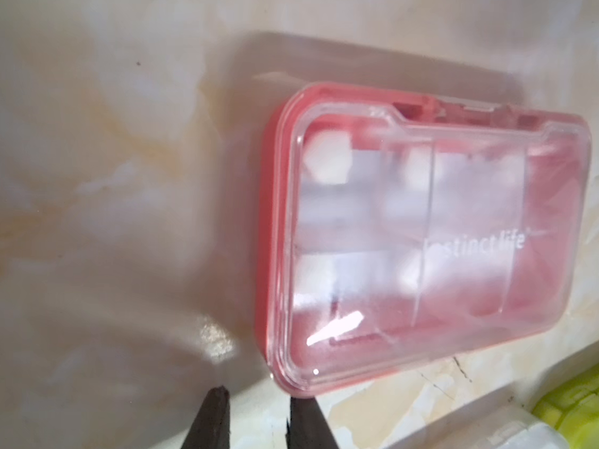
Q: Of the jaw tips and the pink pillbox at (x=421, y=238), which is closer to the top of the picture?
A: the pink pillbox at (x=421, y=238)
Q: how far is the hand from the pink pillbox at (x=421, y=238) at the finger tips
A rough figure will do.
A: 0.07 m
